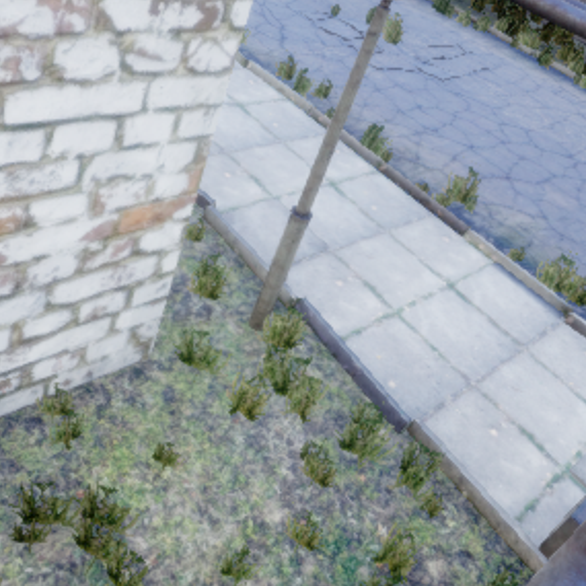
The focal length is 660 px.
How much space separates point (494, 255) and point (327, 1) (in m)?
8.80

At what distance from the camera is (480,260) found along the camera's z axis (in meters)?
8.20

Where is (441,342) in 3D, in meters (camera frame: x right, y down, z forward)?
(1.46, 0.43, 6.85)

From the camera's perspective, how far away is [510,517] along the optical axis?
5.61m

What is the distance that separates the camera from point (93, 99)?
3293 mm

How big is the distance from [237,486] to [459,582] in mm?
1664

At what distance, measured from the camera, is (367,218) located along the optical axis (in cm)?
808

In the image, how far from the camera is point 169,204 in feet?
14.2

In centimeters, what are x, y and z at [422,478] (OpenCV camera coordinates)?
(98, 136, 548)

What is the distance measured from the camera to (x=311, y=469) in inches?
204

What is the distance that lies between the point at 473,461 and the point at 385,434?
86cm

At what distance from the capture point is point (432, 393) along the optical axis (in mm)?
6292

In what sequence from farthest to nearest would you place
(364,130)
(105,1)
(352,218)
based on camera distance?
(364,130) > (352,218) > (105,1)

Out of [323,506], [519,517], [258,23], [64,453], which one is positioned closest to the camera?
[64,453]

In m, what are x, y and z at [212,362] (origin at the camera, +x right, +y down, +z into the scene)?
(-0.67, 0.52, 5.51)

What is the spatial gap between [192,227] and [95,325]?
218 centimetres

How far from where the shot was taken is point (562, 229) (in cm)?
947

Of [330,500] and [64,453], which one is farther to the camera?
[330,500]

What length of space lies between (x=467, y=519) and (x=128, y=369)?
2.85 m

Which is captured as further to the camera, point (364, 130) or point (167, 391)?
point (364, 130)

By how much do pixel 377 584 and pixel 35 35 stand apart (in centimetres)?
388

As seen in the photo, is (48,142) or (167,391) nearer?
(48,142)

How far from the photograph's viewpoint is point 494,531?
5457 mm
